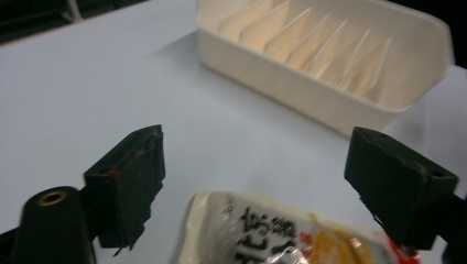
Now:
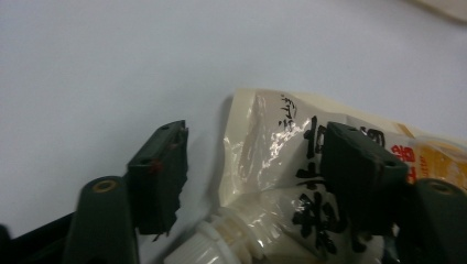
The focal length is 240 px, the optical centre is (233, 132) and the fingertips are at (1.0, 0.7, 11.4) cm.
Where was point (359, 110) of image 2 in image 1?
[283, 203]
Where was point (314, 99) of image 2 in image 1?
[249, 194]
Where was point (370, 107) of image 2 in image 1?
[291, 200]
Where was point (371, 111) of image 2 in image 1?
[292, 203]
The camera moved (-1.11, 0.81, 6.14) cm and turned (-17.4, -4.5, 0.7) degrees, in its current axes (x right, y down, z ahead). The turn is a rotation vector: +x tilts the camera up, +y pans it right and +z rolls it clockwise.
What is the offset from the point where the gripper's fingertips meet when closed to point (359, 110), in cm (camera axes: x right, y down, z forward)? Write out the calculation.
In image 1: (283, 203)
Lens distortion: small
Without the rotation = (283, 203) rotated by (17.4, 4.5, -0.7) degrees = (301, 128)
Shift in x = 301 − 359 = -58 px
Pixels from centre = 301 − 233 = 68 px
Depth = (focal length × move right − pixels from centre × move ahead) / shift = (240 × (-1.11) − 68 × 6.14) / (-58) = (-266.4 − 417.52) / (-58) = -683.92 / (-58) = 11.8 cm
Right of the camera = (x − centre x) × depth / focal length = (359 − 233) × 11.8 / 240 = 6.2 cm
Down from the camera = (y − centre y) × depth / focal length = (110 − 132) × 11.8 / 240 = -1.1 cm
From the fingertips = (right, down, depth) − fingertips = (6.2, -1.1, 11.8) − (1.0, 0.7, 11.4) = (5.2, -1.8, 0.4) cm
Between the fingers? no
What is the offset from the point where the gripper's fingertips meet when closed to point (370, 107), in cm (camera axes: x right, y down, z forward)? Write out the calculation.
In image 1: (291, 200)
Lens distortion: small
Without the rotation = (291, 200) rotated by (17.4, 4.5, -0.7) degrees = (309, 125)
Shift in x = 309 − 370 = -61 px
Pixels from centre = 309 − 233 = 76 px
Depth = (focal length × move right − pixels from centre × move ahead) / shift = (240 × (-1.11) − 76 × 6.14) / (-61) = (-266.4 − 466.64) / (-61) = -733.04 / (-61) = 12.0 cm
Right of the camera = (x − centre x) × depth / focal length = (370 − 233) × 12.0 / 240 = 6.8 cm
Down from the camera = (y − centre y) × depth / focal length = (107 − 132) × 12.0 / 240 = -1.2 cm
From the fingertips = (right, down, depth) − fingertips = (6.8, -1.2, 12.0) − (1.0, 0.7, 11.4) = (5.8, -1.9, 0.6) cm
Between the fingers? no
